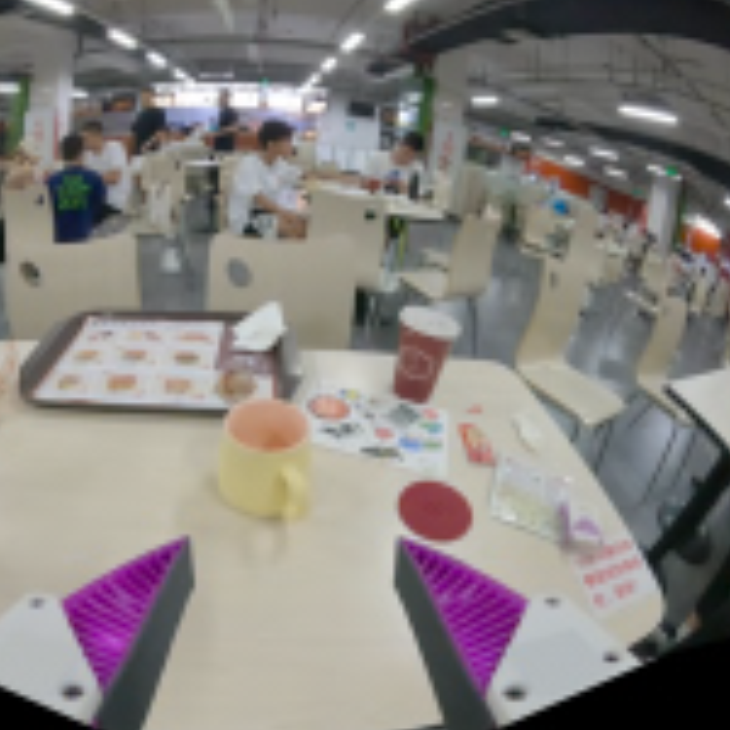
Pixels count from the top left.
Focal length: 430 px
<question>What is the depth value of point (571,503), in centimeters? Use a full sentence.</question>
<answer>The camera is separated from point (571,503) by 47.4 cm.</answer>
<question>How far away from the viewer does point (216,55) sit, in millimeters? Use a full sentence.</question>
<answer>From the viewpoint of this photo, point (216,55) is 5866 mm away.</answer>
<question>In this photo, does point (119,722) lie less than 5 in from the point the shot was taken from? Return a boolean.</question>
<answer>True</answer>
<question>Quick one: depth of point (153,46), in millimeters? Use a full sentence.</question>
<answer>The camera is separated from point (153,46) by 5062 mm.</answer>
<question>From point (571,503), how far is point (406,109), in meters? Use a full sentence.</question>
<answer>The distance separating point (571,503) and point (406,109) is roughly 7.760 m.</answer>
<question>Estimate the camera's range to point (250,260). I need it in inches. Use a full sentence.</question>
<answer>The distance between the lens and point (250,260) is 34.9 in.</answer>
